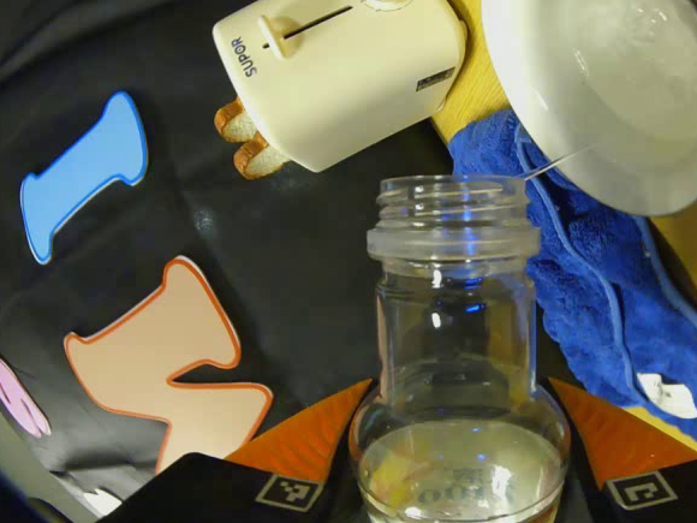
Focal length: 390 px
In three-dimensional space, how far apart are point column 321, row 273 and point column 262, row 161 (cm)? Measured in 3D, the distance from point column 321, row 273 to point column 262, row 161 is 15.7 cm.
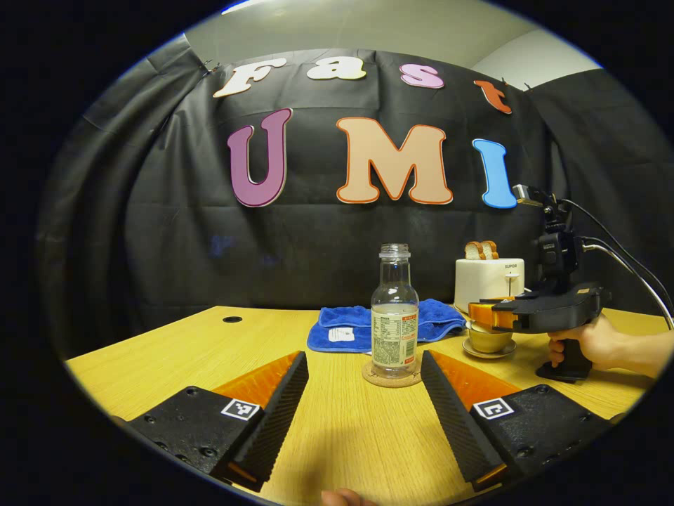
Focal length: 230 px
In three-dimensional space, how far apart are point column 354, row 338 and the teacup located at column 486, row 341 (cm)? Measured in 3D, the distance from point column 354, row 338 to the teacup located at column 486, row 341 is 24.6 cm.
